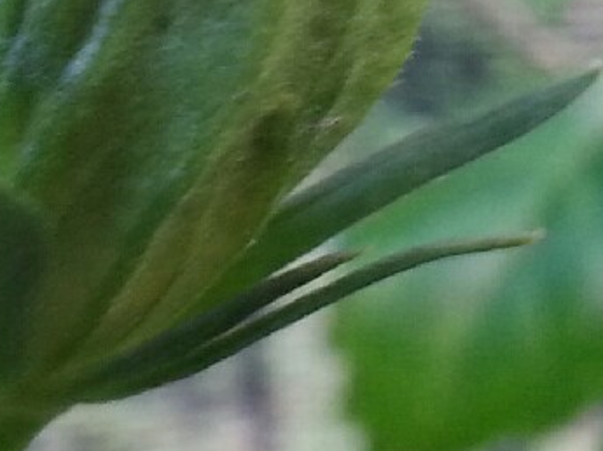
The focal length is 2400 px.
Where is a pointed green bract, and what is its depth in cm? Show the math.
Pixel: (404, 172)
Edges: (243, 257), (593, 76)
Span in the image = sqrt((593 - 243)**2 + (257 - 76)**2) = 394 px
Actual span ~ 1.9 cm
Distance from the camera = focal length * actual span / span in the image = 2400 * 1.9 / 394 = 11.6 cm
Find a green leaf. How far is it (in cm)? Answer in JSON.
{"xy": [542, 294], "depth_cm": 21.2}
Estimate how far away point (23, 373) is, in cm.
11.2
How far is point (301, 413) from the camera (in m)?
0.30
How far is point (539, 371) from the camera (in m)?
0.21
